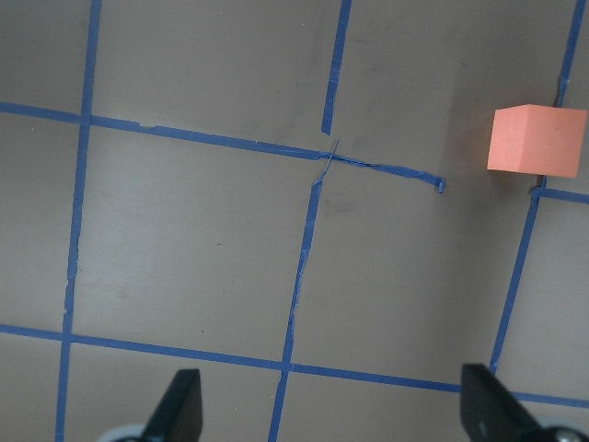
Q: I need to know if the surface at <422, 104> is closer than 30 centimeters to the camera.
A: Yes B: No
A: B: No
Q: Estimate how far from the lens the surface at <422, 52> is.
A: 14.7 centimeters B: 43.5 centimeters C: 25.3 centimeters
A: B: 43.5 centimeters
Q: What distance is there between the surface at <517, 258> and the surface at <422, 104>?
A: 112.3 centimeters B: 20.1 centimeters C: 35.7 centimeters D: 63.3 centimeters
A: B: 20.1 centimeters
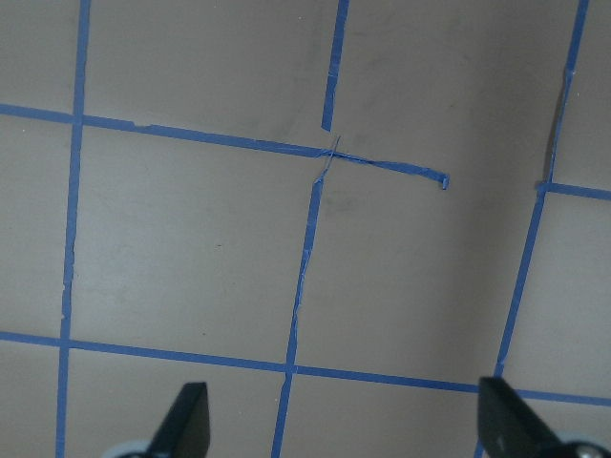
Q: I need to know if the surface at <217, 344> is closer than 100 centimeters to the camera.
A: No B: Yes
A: B: Yes
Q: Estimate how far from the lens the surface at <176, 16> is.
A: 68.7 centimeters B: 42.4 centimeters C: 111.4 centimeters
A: B: 42.4 centimeters
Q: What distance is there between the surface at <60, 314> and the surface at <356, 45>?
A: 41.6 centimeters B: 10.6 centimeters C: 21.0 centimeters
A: A: 41.6 centimeters
